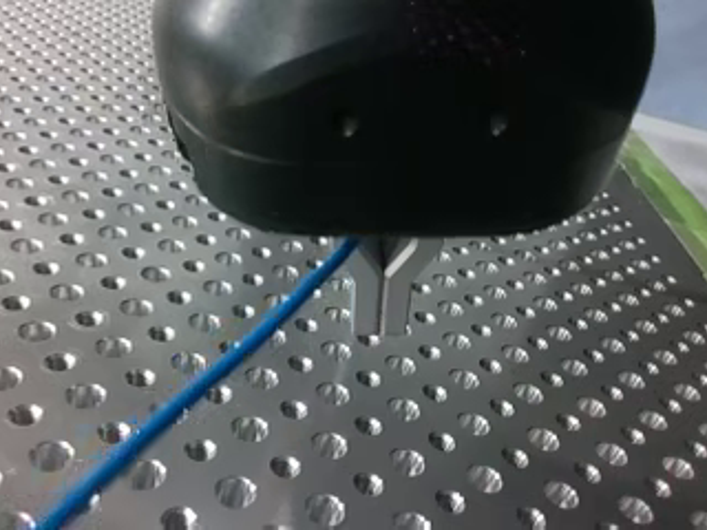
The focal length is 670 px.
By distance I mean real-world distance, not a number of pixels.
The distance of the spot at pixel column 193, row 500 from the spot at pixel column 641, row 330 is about 18.9 cm.
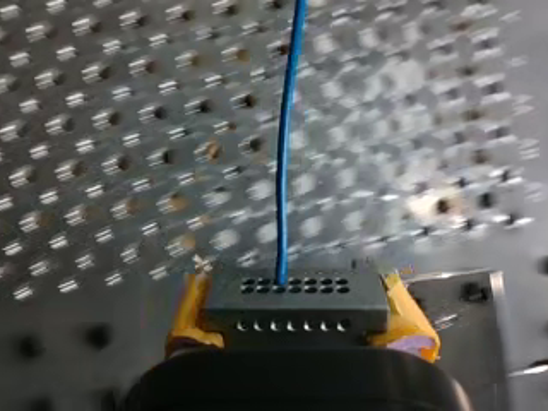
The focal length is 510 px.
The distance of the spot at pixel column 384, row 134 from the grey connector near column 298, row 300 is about 13.5 cm.
